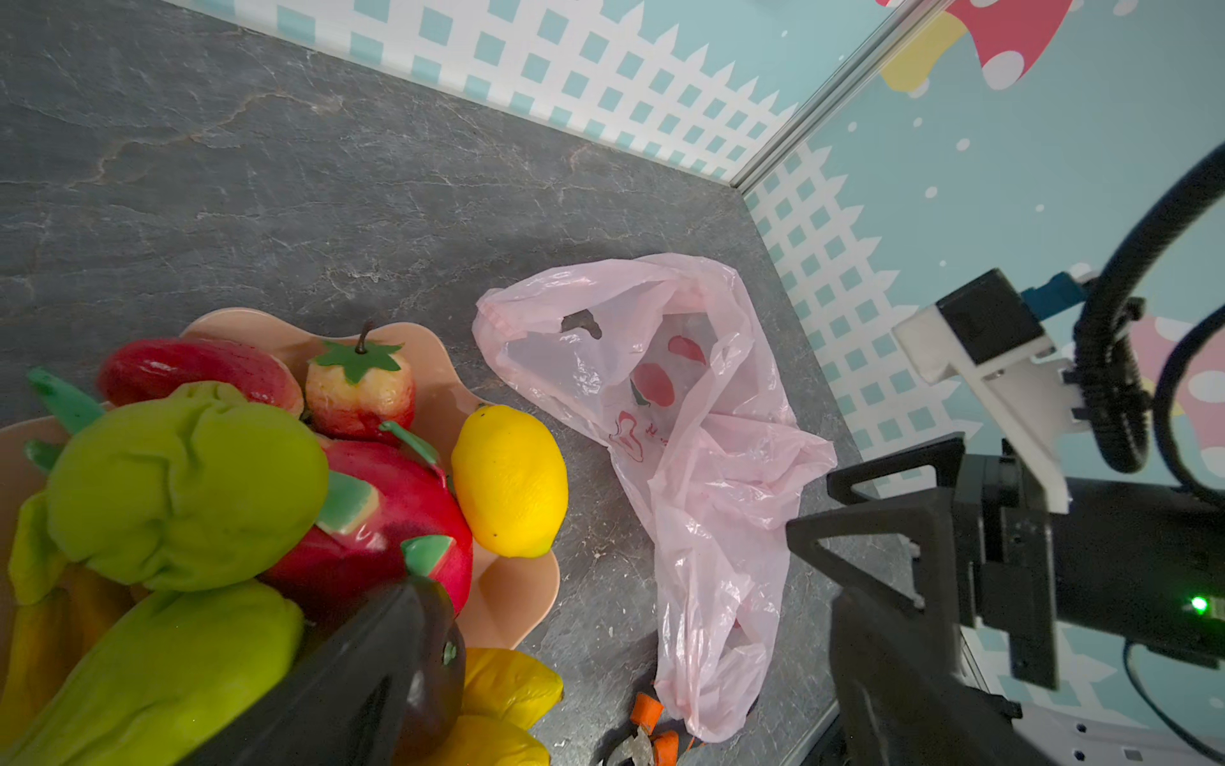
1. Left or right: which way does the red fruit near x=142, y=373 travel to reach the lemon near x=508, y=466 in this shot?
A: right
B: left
A
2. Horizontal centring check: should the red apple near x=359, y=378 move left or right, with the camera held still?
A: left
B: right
B
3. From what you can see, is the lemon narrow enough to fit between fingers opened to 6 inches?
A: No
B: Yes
B
